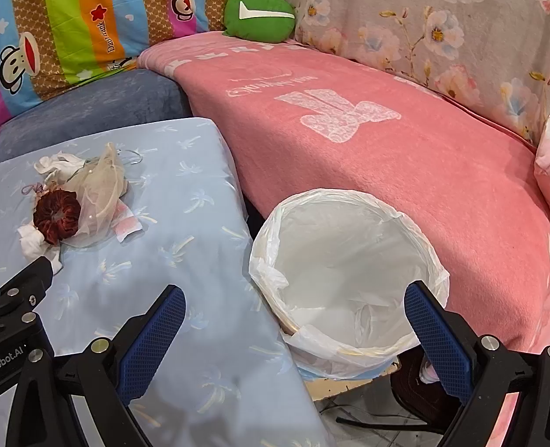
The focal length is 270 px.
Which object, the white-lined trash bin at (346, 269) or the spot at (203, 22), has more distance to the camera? the spot at (203, 22)
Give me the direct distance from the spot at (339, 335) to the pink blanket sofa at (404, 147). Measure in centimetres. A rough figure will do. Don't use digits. thirty-nine centimetres
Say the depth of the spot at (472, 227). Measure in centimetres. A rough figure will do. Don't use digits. thirty-four centimetres
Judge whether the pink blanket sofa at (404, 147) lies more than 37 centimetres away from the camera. yes
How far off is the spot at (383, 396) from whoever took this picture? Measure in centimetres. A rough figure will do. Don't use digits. eighty-one centimetres
